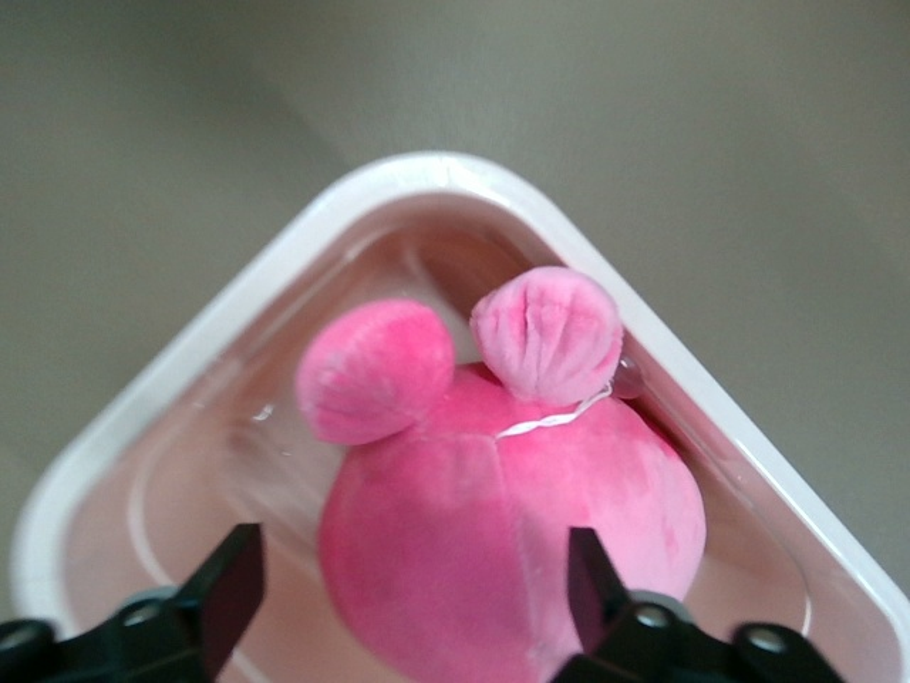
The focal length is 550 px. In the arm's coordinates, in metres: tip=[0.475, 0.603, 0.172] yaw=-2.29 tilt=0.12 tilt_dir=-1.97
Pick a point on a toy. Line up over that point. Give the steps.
Toy: at (472, 466)
Spot straight below the gripper: (417, 509)
Gap right in the picture ≈ 0.019 m
Gap up in the picture ≈ 0.014 m
Picture right, in the arm's axes = (cos(yaw), sin(yaw)) = (cos(-2.29), sin(-2.29)) = (-0.659, -0.752)
Picture up, in the arm's axes = (-sin(yaw), cos(yaw)) = (0.752, -0.659)
Move = gap right × picture right + gap up × picture up = 0.019 × (-0.659, -0.752) + 0.014 × (0.752, -0.659) = (-0.002, -0.024) m
New position = tip + move = (0.475, 0.603) + (-0.002, -0.024) = (0.473, 0.579) m
Length of the move = √((-0.002)² + (-0.024)²) = 0.024 m
Lined up before moving (within 0.02 m)? 0.024 ≥ 0.02, so no
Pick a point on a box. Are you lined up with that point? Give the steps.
Box: at (204, 448)
Spot straight below the gripper: (417, 509)
Gap right in the picture ≈ -0.113 m
Gap up in the picture ≈ -0.009 m (measured parallel to the ground, though from here the point appears above the landing spot)
Picture right, in the arm's axes = (cos(yaw), sin(yaw)) = (cos(-2.29), sin(-2.29)) = (-0.659, -0.752)
Picture up, in the arm's axes = (-sin(yaw), cos(yaw)) = (0.752, -0.659)
Move = gap right × picture right + gap up × picture up = -0.113 × (-0.659, -0.752) + (-0.009) × (0.752, -0.659) = (0.068, 0.091) m
New position = tip + move = (0.475, 0.603) + (0.068, 0.091) = (0.543, 0.694) m
Length of the move = √(0.068² + 0.091²) = 0.114 m
Lined up (within 0.02 m)? 0.114 ≥ 0.02, so no
